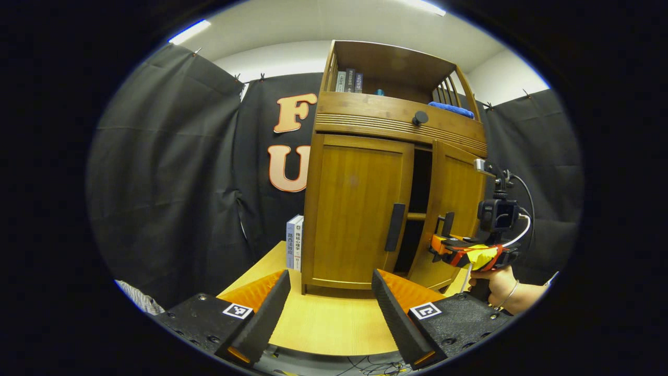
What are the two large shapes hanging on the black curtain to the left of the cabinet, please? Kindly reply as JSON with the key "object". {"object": "letters"}
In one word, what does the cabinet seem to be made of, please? Wood
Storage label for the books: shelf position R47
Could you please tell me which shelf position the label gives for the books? Shelf position R47
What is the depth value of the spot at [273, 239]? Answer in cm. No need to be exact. 109 cm
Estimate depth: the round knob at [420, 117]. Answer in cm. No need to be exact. 35 cm
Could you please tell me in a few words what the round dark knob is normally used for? Pulling open the drawer
